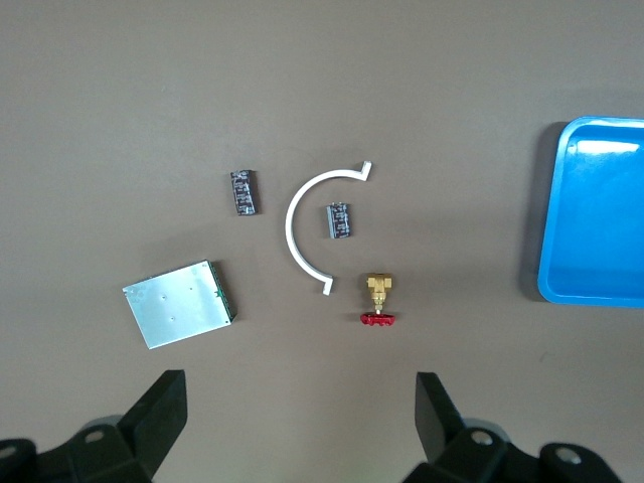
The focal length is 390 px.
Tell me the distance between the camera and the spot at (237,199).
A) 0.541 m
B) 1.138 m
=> A)
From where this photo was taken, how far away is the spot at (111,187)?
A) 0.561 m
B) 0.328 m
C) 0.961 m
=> A)
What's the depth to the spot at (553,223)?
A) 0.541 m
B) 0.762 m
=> A)
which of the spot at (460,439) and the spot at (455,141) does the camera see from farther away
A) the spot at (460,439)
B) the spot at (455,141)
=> B)
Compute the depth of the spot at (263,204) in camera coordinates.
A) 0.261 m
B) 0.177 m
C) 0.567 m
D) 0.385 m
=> C)
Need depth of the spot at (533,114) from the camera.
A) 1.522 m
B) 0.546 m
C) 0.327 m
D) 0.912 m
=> B)
